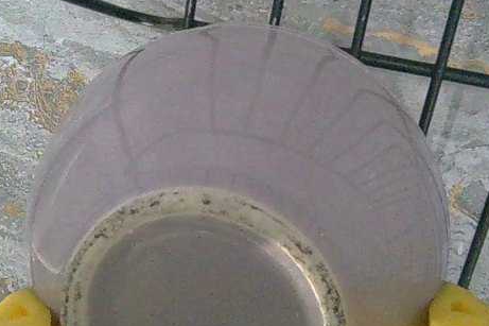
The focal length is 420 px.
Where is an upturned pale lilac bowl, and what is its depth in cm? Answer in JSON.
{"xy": [241, 172], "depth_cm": 6.8}
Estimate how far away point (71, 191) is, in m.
0.076
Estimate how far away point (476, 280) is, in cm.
15.6
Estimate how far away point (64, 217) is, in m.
0.076
